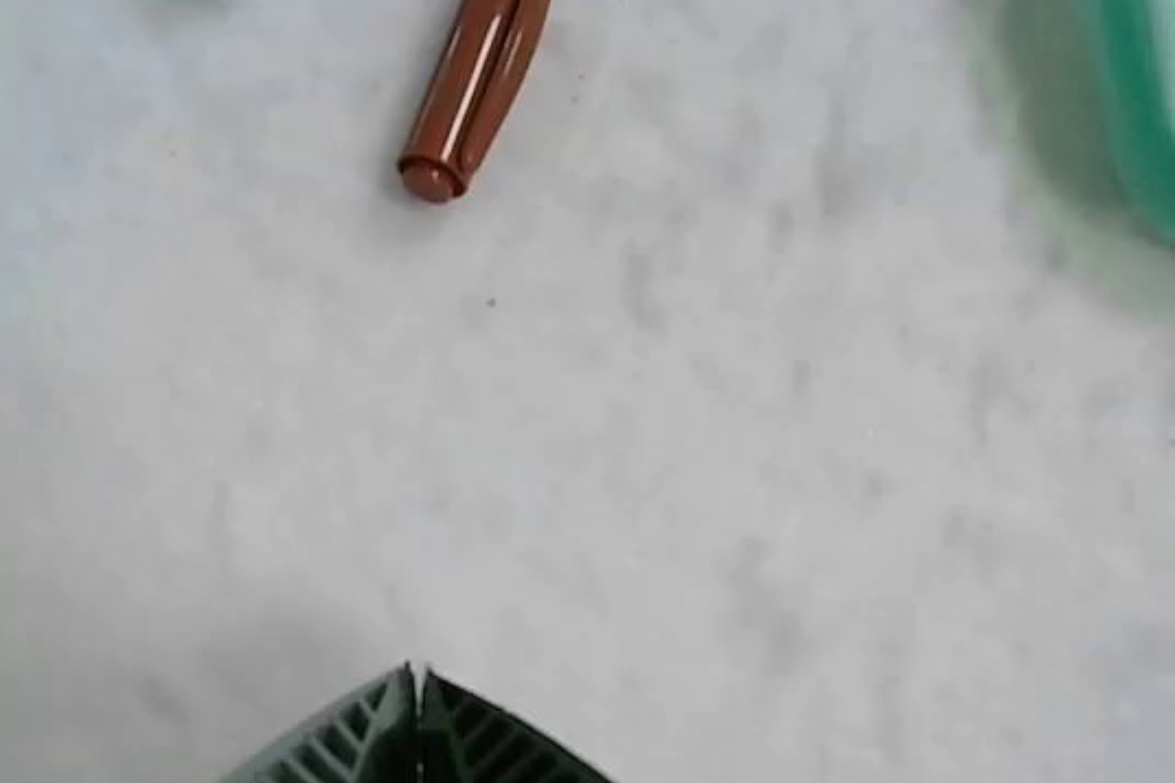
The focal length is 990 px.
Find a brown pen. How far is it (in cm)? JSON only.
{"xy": [474, 86], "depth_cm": 15.3}
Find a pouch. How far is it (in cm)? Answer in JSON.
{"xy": [1145, 86], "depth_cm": 14.8}
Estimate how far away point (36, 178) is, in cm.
15.9
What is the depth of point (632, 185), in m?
0.16
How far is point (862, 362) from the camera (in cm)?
15.0
